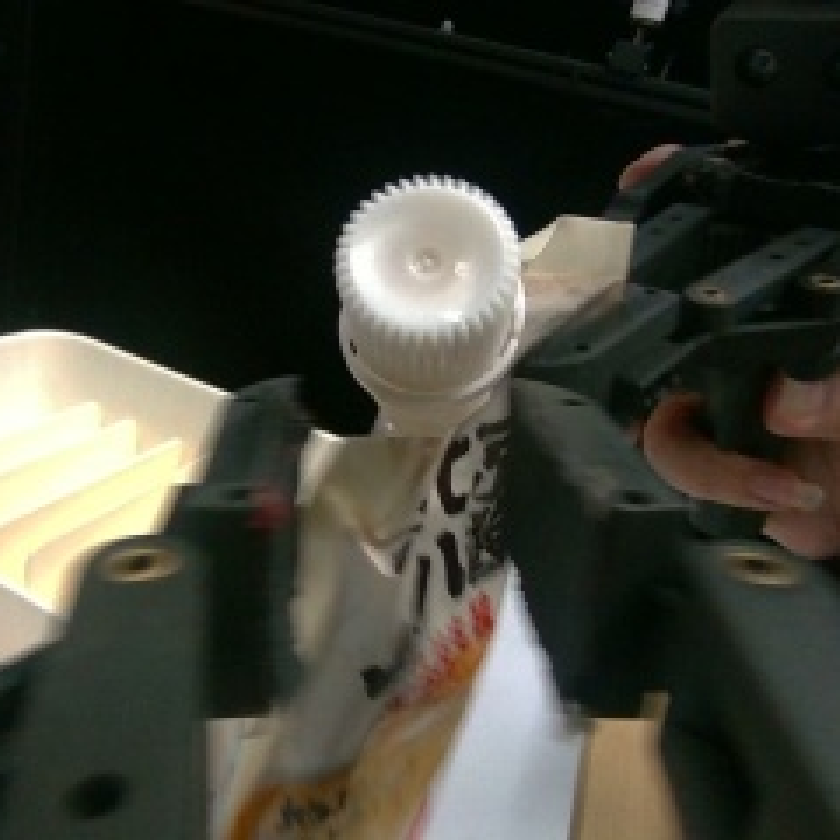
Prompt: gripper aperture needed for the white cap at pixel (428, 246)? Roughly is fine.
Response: 1 inch.

